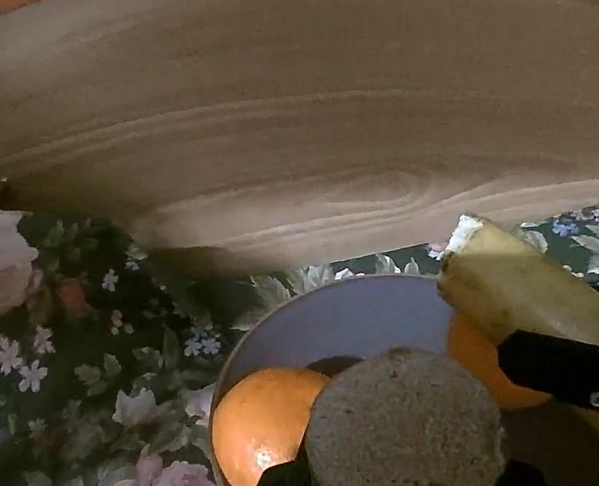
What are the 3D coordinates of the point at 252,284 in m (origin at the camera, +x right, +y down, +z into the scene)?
(-0.030, 0.026, 0.283)

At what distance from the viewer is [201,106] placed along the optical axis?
238 millimetres

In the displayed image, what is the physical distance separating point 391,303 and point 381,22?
16.4 centimetres

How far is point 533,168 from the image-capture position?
1.066 ft

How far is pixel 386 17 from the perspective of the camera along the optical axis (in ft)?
0.762

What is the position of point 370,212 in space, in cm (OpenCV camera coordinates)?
(4.8, -2.1, 30.7)

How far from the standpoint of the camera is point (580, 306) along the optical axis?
0.392 ft

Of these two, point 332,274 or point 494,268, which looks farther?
point 332,274

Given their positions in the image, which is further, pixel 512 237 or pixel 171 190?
pixel 171 190

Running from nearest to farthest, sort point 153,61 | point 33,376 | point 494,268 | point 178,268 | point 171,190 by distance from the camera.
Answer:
point 494,268
point 33,376
point 153,61
point 171,190
point 178,268

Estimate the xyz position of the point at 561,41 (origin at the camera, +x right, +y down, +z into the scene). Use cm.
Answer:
(17.4, -15.4, 26.0)

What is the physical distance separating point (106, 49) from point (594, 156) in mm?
379

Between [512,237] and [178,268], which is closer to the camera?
[512,237]

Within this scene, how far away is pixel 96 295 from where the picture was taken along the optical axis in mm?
217

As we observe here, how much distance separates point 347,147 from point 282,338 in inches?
4.84

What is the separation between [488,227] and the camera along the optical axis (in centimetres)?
14.7

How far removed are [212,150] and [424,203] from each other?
15.6 centimetres

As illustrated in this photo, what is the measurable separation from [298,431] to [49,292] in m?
0.134

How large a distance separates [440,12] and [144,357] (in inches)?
10.11

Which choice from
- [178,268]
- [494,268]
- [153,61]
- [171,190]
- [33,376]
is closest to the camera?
[494,268]

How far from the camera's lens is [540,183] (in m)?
0.335

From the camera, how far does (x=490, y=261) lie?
14.0 cm

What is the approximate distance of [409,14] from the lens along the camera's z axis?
23.3cm
